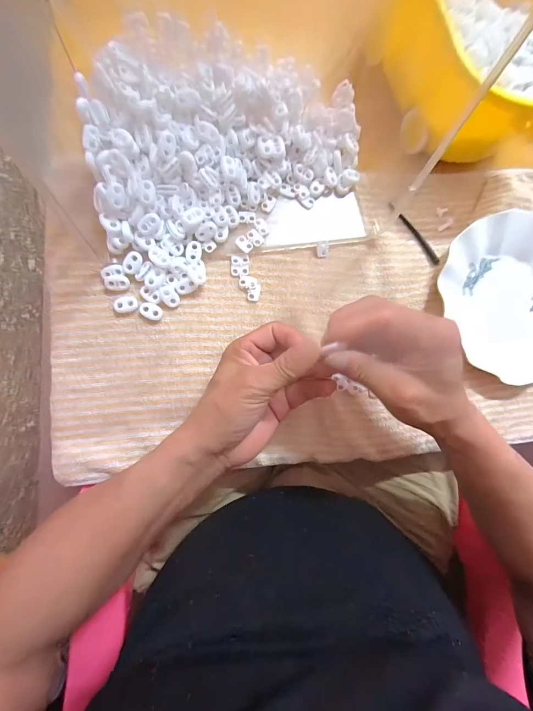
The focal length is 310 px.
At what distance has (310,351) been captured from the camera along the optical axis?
225 millimetres

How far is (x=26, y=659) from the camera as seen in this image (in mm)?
224

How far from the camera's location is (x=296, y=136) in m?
0.320

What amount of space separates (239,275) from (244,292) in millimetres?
19

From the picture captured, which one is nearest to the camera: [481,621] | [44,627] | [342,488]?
[44,627]

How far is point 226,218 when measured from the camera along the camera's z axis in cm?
32.0

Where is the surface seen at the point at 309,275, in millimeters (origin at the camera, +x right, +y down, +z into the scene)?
(47, -87, 342)

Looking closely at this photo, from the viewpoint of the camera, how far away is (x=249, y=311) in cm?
33.2

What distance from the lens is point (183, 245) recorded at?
1.032ft

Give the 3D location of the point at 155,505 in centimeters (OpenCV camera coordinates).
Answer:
(-8.6, 11.5, 24.2)

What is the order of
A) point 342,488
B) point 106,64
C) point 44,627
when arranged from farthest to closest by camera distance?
point 342,488, point 106,64, point 44,627

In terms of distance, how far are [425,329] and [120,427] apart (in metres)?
0.280

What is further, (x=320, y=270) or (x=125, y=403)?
(x=320, y=270)

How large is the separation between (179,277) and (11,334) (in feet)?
2.351

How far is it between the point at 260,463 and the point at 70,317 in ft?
0.780

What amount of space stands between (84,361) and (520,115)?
45.9 cm

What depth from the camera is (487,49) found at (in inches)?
12.29

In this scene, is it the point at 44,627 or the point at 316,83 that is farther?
the point at 316,83

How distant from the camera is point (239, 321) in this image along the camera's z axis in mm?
330

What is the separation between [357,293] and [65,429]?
1.073 feet

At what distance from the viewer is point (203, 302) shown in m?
0.327

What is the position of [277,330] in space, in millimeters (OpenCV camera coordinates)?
(9, -21, 262)

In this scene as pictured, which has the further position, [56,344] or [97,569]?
[56,344]
